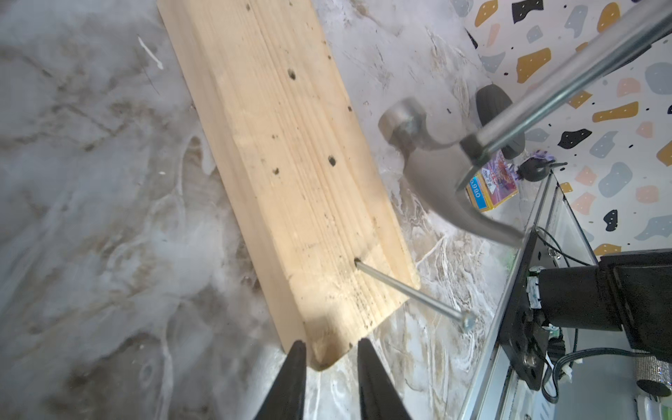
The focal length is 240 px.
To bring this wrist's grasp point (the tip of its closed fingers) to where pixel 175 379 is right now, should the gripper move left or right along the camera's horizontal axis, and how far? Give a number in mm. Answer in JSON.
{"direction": "left", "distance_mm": 68}

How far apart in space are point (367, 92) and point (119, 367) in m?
0.24

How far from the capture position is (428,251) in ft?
0.70

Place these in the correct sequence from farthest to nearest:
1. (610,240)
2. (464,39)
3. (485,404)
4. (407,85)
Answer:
1. (610,240)
2. (464,39)
3. (407,85)
4. (485,404)

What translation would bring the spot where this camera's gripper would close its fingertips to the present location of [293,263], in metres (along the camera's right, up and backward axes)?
(-0.016, 0.032, -0.005)

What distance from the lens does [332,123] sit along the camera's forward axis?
0.13m

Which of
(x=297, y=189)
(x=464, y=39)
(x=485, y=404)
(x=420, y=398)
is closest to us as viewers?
(x=297, y=189)

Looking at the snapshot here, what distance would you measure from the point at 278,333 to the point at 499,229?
0.372ft

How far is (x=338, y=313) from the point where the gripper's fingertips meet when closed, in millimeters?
15

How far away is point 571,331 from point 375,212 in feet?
1.35

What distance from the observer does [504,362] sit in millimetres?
239

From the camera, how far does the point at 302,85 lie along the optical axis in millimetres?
126

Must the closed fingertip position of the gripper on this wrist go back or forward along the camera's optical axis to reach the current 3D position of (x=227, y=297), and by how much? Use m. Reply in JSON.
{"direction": "forward", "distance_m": 0.025}

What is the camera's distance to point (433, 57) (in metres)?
0.31

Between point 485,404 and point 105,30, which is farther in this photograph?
point 485,404

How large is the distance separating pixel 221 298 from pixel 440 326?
17.6 centimetres

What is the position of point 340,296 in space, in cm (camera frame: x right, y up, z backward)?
(0.4, -3.4, -10.8)

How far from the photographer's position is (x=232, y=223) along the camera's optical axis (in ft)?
0.42

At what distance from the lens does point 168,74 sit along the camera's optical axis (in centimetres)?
13.0

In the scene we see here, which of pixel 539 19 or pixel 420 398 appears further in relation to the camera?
pixel 539 19

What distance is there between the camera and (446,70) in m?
0.33

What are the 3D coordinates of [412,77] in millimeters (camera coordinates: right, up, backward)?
(93, 151, -272)

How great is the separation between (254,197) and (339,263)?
47 millimetres

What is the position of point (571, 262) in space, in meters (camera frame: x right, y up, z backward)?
(0.414, -0.071, -0.406)

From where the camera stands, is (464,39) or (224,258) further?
(464,39)

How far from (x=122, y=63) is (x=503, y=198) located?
35.8cm

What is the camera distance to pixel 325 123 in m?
0.13
